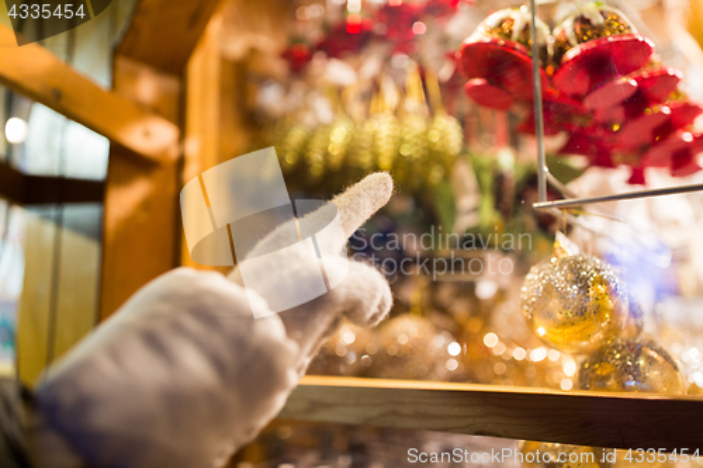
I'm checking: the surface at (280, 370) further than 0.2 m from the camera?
Yep
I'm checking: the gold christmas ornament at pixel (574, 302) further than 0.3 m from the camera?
Yep
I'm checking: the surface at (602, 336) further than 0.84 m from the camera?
Nope
